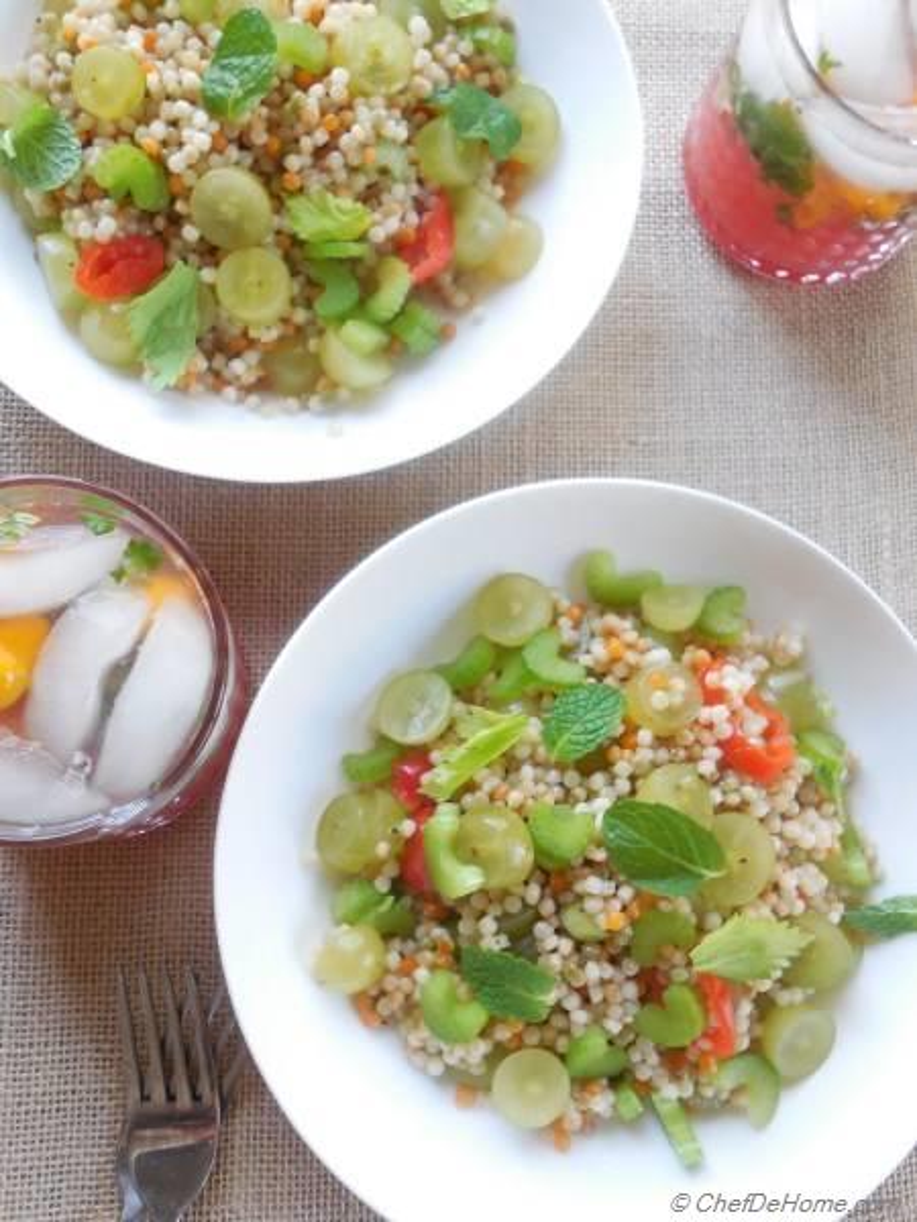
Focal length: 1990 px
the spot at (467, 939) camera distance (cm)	52.2
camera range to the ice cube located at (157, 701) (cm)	51.1
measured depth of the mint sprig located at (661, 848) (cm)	50.0
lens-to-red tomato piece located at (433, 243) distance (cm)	54.5
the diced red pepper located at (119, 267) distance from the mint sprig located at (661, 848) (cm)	20.9
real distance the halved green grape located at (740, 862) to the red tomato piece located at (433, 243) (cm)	18.6
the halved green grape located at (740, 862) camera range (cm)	51.4
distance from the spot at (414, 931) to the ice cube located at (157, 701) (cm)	9.2
